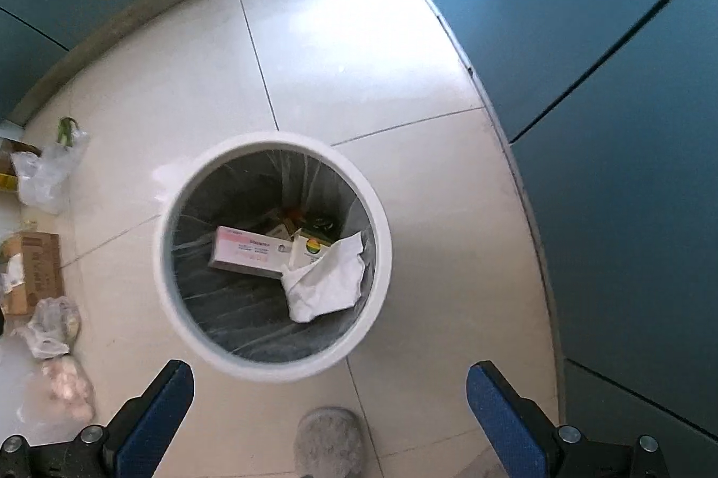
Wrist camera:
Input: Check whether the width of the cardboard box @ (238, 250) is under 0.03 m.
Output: no
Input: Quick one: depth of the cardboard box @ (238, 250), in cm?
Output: Estimated at 37.6 cm.
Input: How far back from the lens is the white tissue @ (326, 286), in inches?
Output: Estimated at 14.4 in.
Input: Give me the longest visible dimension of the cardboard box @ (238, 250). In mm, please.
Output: I make the cardboard box @ (238, 250) about 90 mm.
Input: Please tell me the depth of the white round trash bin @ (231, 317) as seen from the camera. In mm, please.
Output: Looks like 369 mm.
